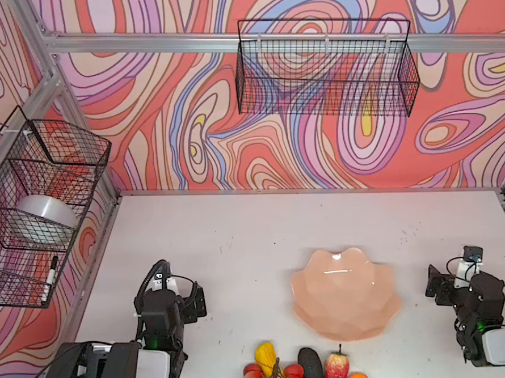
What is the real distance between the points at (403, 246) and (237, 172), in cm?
51.9
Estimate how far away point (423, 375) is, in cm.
88.7
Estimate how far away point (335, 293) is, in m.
1.004
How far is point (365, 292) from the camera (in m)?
1.006
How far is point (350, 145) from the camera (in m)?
1.170
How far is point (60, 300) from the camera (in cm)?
100.5
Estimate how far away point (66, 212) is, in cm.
76.4
